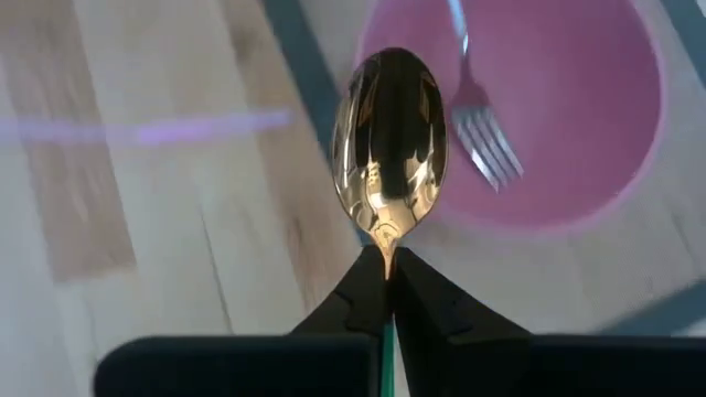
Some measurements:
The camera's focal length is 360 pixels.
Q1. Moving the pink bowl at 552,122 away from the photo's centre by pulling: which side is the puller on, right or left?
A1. Right.

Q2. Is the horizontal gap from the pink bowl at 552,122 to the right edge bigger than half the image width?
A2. No.

